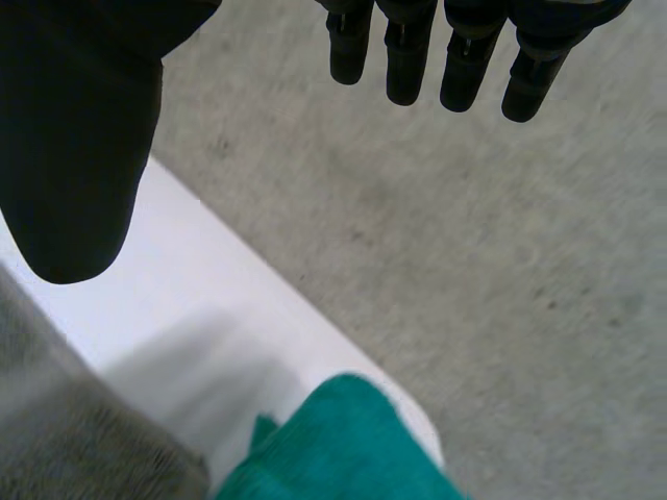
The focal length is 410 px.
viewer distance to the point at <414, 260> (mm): 510
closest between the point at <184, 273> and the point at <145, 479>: point at <145, 479>
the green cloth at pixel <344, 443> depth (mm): 223
